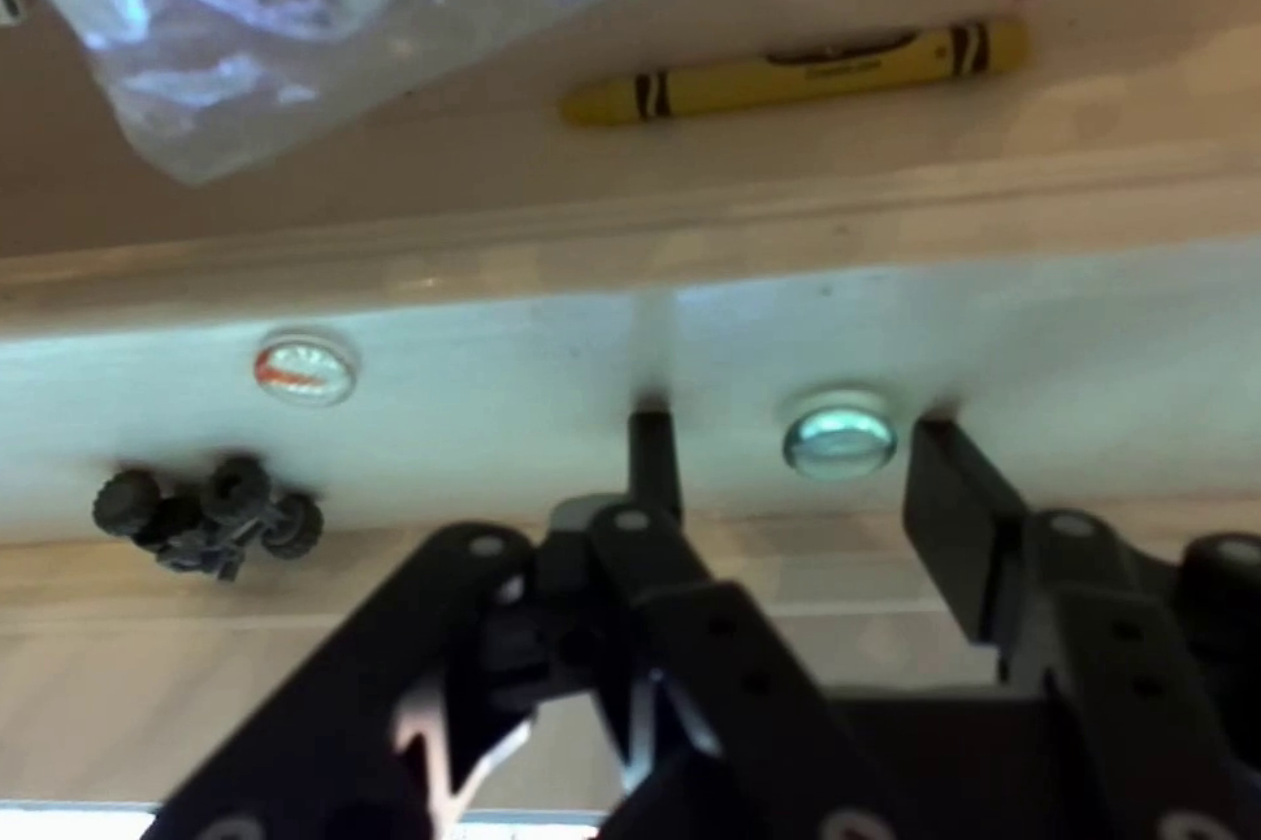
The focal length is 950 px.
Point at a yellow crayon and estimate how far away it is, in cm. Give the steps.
Pixel: (794, 74)
Edges: (558, 109), (1029, 40)
Apparent span = sqrt((1029 - 558)^2 + (109 - 40)^2) = 476 px
Physical span: about 9.1 cm
Depth = focal length * physical span / apparent span = 950 * 9.1 / 476 = 18.2 cm
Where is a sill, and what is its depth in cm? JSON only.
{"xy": [502, 418], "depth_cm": 16.8}
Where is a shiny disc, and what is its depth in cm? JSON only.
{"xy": [840, 438], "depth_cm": 16.1}
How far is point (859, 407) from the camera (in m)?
0.159
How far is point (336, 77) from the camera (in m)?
0.105
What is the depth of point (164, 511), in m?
0.190
